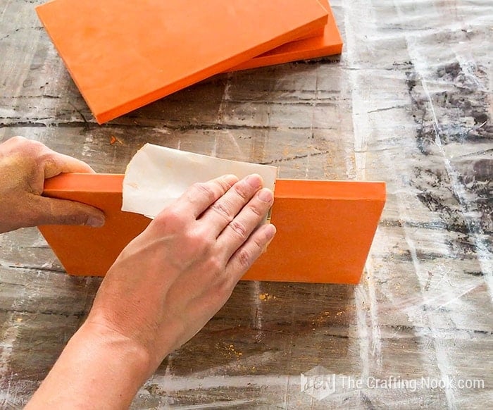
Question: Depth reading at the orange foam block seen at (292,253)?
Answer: Estimated at 25.1 in.

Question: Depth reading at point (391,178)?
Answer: Estimated at 29.1 in.

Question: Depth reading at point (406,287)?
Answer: Estimated at 26.7 in.

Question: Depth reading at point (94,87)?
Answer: Estimated at 29.4 in.

